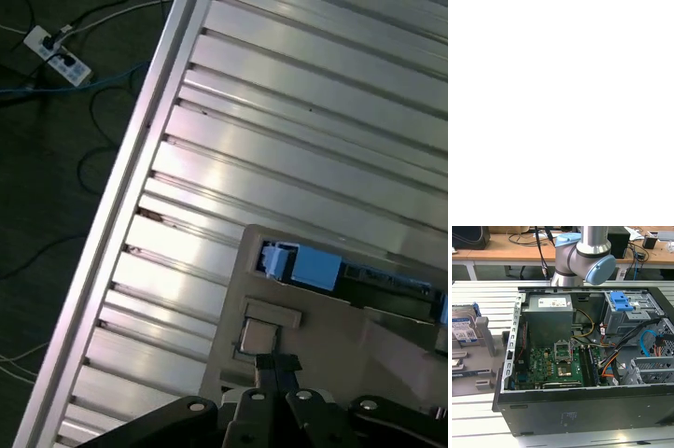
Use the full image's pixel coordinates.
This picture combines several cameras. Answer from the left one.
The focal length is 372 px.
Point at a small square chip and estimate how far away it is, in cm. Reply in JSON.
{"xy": [257, 336], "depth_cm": 35.7}
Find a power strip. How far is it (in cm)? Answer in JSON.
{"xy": [57, 56], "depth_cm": 120.1}
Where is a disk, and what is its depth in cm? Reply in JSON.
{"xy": [314, 266], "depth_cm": 21.8}
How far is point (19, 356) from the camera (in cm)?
117.7
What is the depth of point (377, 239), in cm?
38.3
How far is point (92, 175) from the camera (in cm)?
120.6
